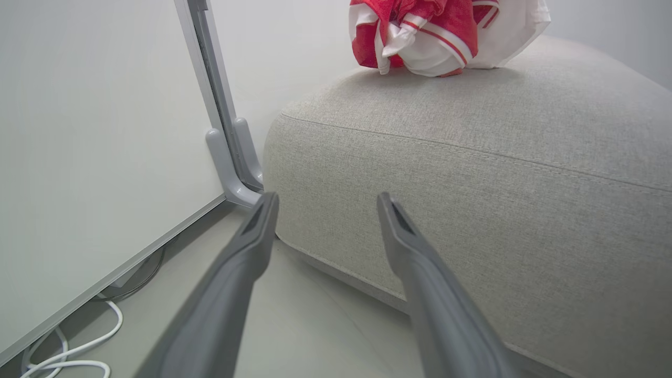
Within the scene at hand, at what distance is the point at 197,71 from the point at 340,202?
0.431 m

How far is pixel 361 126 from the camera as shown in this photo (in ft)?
0.991

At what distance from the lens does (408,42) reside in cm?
29.2

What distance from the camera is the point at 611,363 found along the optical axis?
0.224 m

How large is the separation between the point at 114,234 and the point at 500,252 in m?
0.603

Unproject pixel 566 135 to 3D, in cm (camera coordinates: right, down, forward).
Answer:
(20.6, -4.0, 22.4)

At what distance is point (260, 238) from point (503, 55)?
1.235ft

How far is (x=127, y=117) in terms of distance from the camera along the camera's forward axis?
433 mm

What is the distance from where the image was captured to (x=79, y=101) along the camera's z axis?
1.214 ft

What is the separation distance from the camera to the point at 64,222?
387mm

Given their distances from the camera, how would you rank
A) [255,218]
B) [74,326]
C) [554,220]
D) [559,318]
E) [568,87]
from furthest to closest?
[74,326]
[568,87]
[559,318]
[554,220]
[255,218]

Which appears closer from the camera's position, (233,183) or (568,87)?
(568,87)

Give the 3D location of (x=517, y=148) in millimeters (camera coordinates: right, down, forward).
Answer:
(164, -29, 229)

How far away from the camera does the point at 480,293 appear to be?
10.78 inches

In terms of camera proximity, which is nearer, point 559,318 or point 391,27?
point 559,318

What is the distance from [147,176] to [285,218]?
0.298m

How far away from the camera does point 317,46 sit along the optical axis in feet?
2.756

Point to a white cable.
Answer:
(82, 363)
